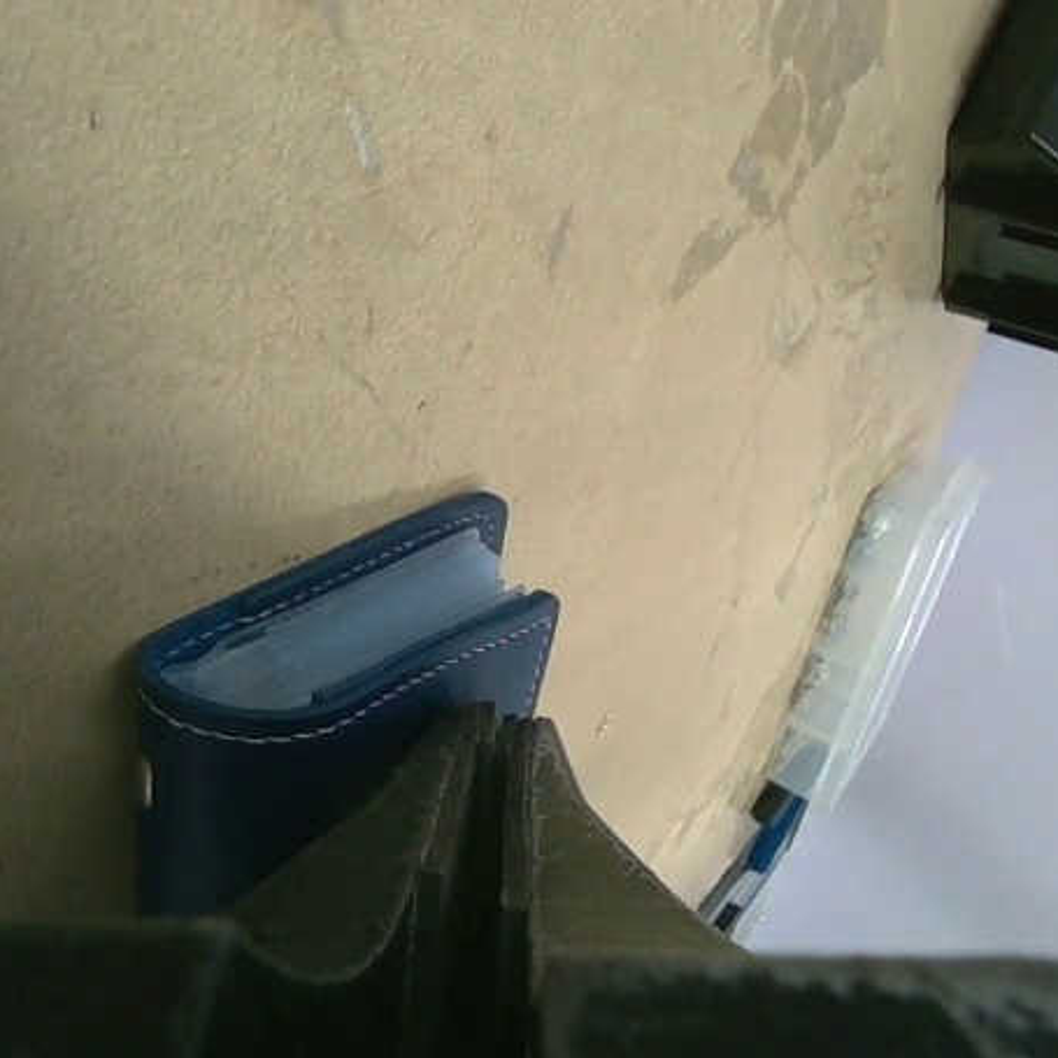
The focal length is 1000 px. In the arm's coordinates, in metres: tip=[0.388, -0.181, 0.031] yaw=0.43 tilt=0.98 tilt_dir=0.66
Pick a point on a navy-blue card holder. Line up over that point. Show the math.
Navy-blue card holder: at (324, 698)
Where the gripper would land: (352, 655)
Error right in the picture: about -0.024 m
Error up in the picture: about 0.022 m (as if seen from straight overhead; perspective puts the point's pixel below the landing spot)
Picture right, in the arm's axes = (cos(yaw), sin(yaw)) = (cos(0.43), sin(0.43)) = (0.909, 0.417)
Picture up, in the arm's axes = (-sin(yaw), cos(yaw)) = (-0.417, 0.909)
Move = error right * picture right + error up * picture up = -0.024 * (0.909, 0.417) + 0.022 * (-0.417, 0.909) = (-0.031, 0.010) m
Target = tip + move = (0.388, -0.181) + (-0.031, 0.010) = (0.357, -0.171) m
Length of the move = sqrt((-0.031)^2 + 0.010^2) = 0.033 m
Already lined up (within 0.02 m)? 0.033 >= 0.02, so no
